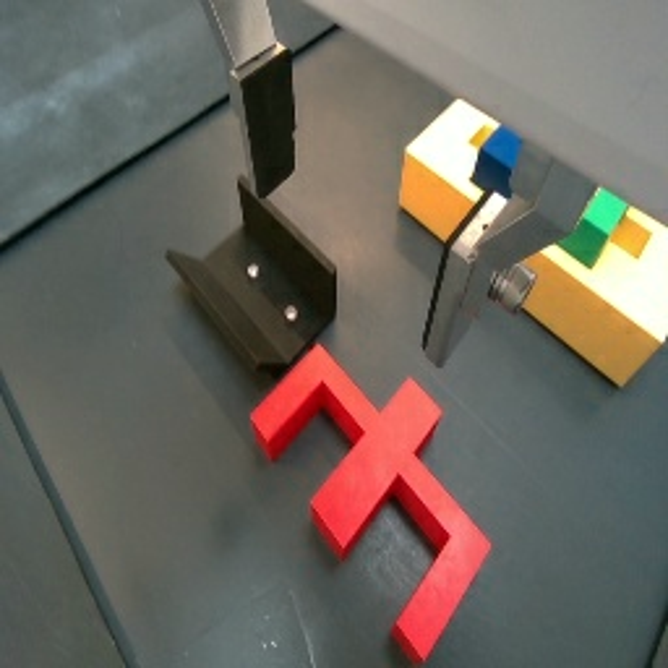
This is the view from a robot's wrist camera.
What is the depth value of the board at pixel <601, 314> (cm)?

30.8 centimetres

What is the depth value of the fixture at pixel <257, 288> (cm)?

36.6 centimetres

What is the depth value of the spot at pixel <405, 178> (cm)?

39.3 centimetres

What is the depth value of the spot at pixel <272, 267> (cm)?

37.6 centimetres

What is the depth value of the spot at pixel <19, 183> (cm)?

39.2 centimetres

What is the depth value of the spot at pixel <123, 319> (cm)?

35.8 centimetres

